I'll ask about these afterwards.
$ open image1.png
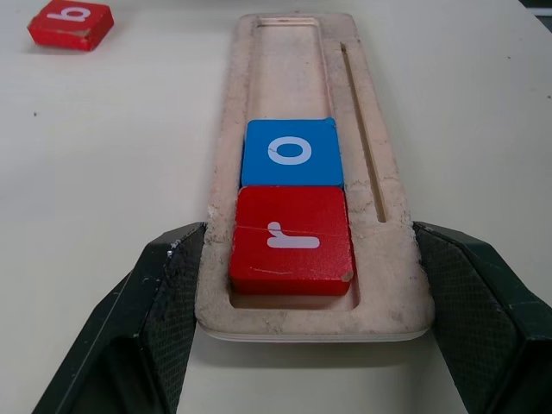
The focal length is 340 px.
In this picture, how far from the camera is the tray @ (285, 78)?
approximately 6.0 inches
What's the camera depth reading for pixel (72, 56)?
approximately 6.9 inches
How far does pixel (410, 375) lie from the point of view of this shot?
approximately 3.5 inches
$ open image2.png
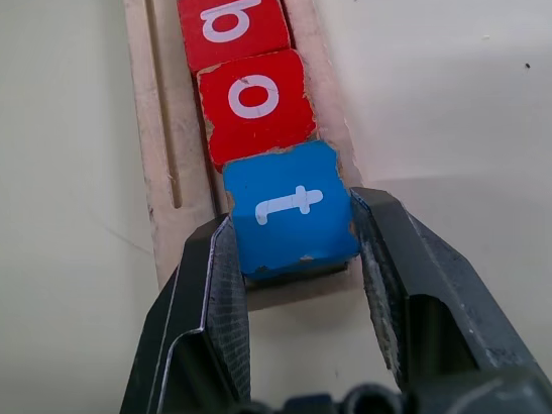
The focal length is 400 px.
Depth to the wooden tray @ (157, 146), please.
approximately 4.4 inches
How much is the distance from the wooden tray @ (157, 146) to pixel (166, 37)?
approximately 1.4 inches
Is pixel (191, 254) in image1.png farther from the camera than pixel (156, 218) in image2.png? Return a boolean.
false
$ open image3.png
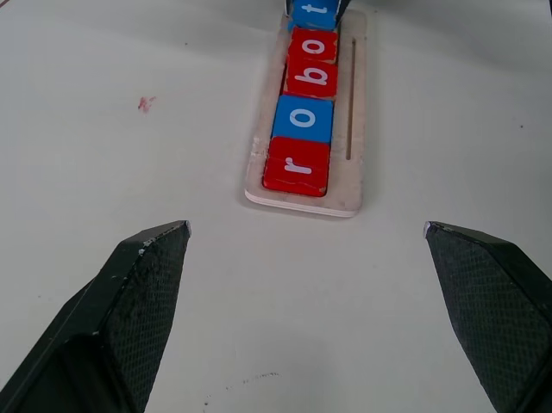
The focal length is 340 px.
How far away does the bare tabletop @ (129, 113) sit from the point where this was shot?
approximately 7.6 inches
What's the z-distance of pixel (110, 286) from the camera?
approximately 2.5 inches
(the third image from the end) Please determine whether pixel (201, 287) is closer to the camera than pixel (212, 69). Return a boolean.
true
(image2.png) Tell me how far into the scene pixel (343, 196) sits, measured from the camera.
approximately 3.8 inches
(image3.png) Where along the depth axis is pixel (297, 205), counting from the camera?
approximately 6.6 inches
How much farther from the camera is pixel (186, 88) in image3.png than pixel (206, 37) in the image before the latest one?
3.7 inches
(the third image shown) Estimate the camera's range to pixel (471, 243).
approximately 3.1 inches
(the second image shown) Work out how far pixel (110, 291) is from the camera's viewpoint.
approximately 4.6 inches
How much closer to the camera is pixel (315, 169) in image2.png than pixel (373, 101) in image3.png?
4.0 inches
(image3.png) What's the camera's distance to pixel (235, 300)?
approximately 5.8 inches
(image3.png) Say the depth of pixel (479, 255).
approximately 3.0 inches
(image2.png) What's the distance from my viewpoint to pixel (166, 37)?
approximately 4.8 inches
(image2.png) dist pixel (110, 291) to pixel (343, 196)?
approximately 2.9 inches
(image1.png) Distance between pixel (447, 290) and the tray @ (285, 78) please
approximately 4.4 inches
